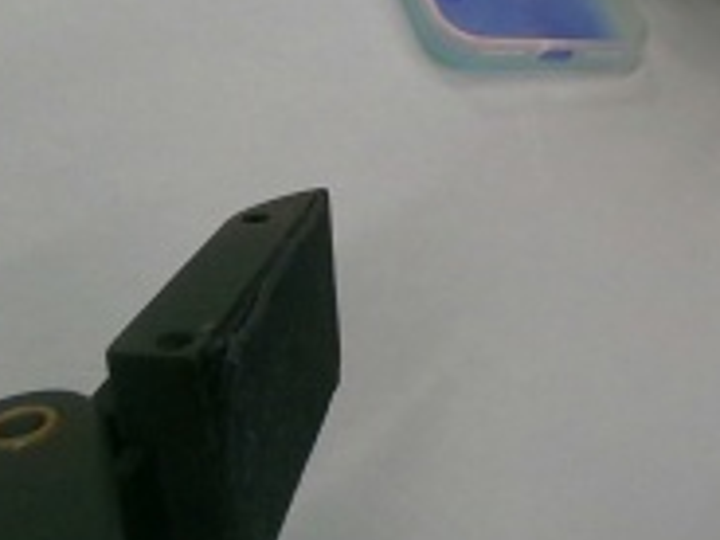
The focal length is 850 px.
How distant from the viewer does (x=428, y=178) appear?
0.208m

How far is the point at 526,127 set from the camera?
225 mm

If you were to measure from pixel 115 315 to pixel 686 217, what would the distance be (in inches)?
5.80

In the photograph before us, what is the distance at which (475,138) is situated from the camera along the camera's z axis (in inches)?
8.59

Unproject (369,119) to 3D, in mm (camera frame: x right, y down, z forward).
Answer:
(3, -37, 213)

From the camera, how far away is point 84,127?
19.0cm

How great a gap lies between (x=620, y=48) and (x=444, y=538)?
0.534 ft

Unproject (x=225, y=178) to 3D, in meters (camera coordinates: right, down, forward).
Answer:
(-0.028, -0.020, 0.193)

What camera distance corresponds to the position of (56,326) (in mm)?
168

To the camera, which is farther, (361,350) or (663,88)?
(663,88)

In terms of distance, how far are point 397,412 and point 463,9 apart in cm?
12.5

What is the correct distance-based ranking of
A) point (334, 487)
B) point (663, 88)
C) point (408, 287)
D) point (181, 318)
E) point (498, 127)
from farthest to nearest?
point (663, 88) → point (498, 127) → point (408, 287) → point (334, 487) → point (181, 318)

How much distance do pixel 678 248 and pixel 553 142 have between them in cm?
4.5

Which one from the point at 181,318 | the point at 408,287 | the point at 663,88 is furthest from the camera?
the point at 663,88

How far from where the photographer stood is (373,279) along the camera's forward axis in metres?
0.190

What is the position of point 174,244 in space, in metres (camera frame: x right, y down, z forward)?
(-0.037, -0.005, 0.182)

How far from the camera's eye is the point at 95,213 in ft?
0.595

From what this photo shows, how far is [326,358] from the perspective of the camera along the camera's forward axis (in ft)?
0.335

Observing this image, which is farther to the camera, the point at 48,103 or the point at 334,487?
the point at 48,103

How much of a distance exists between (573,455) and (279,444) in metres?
0.112

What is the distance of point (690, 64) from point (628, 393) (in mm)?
125

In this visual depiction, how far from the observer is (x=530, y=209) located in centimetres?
21.2

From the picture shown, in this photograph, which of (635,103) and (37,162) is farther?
(635,103)
